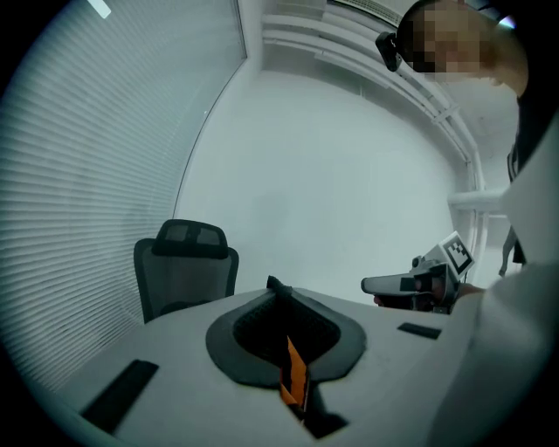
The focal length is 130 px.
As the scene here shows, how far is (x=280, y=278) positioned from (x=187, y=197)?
0.86 metres

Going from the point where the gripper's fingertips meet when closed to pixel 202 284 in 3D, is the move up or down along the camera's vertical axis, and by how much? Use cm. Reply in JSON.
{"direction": "down", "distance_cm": 25.2}

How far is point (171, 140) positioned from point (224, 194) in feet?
1.59

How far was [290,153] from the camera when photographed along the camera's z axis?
0.92 m

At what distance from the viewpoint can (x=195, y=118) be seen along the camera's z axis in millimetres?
555

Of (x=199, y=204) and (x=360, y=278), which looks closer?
(x=199, y=204)

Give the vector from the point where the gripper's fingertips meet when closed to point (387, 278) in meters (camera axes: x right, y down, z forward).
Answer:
(0.156, 0.033, 0.050)

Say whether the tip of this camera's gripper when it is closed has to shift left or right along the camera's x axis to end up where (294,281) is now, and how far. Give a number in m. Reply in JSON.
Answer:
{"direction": "right", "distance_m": 0.104}

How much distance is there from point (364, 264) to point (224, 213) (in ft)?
3.89

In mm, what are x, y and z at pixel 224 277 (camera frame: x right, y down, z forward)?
(-300, 297, 655)

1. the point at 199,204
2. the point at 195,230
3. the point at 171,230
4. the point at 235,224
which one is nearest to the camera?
the point at 171,230

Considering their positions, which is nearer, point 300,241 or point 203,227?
point 203,227

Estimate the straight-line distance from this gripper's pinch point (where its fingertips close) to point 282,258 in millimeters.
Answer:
865

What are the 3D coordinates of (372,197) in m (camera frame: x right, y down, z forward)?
(0.762, -0.207, 0.950)

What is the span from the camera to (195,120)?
1.851ft

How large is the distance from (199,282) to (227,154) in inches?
34.23

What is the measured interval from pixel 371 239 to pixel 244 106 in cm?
155.0

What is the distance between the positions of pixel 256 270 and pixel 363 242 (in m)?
0.88

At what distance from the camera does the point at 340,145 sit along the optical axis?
0.93m

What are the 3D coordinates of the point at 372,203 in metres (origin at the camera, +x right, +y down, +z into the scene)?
(0.761, -0.156, 0.952)

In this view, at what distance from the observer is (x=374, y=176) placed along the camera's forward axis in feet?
3.10

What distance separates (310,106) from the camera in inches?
35.89

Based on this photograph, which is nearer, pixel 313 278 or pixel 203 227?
pixel 203 227

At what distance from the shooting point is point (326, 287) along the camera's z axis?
0.97 meters

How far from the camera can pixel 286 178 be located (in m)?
0.92

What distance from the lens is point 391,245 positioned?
3.193 feet

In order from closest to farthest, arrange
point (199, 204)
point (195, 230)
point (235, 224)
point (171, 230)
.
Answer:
1. point (171, 230)
2. point (195, 230)
3. point (199, 204)
4. point (235, 224)
